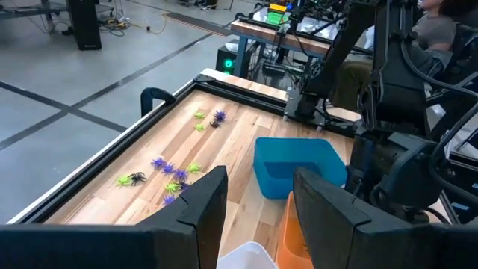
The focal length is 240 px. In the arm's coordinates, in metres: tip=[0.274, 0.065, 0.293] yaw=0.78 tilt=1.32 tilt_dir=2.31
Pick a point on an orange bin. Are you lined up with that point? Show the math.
Orange bin: pixel (293, 257)
Going straight down, the gripper lands: below the image
Offset right in the image ≈ 0.109 m
Offset up in the image ≈ 0.113 m
Image right, in the arm's axes = (cos(yaw), sin(yaw)) = (cos(0.78), sin(0.78)) = (0.711, 0.703)
Image up, in the arm's axes = (-sin(yaw), cos(yaw)) = (-0.703, 0.711)
Move = offset right × image right + offset up × image up = 0.109 × (0.711, 0.703) + 0.113 × (-0.703, 0.711) = (-0.002, 0.157) m
Goal = tip + move = (0.274, 0.065) + (-0.002, 0.157) = (0.272, 0.222) m
Distance to move = √((-0.002)² + 0.157²) = 0.157 m
Lined up (within 0.02 m)? 0.157 ≥ 0.02, so no
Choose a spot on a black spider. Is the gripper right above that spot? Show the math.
Black spider: pixel (137, 176)
Going straight down, the gripper lands: below the image
Offset right in the image ≈ -0.173 m
Offset up in the image ≈ 0.271 m
Image right, in the arm's axes = (cos(yaw), sin(yaw)) = (cos(0.78), sin(0.78)) = (0.711, 0.703)
Image up, in the arm's axes = (-sin(yaw), cos(yaw)) = (-0.703, 0.711)
Move = offset right × image right + offset up × image up = -0.173 × (0.711, 0.703) + 0.271 × (-0.703, 0.711) = (-0.314, 0.071) m
Goal = tip + move = (0.274, 0.065) + (-0.314, 0.071) = (-0.040, 0.136) m
Distance to move = √((-0.314)² + 0.071²) = 0.322 m
Lined up (within 0.02 m)? 0.322 ≥ 0.02, so no
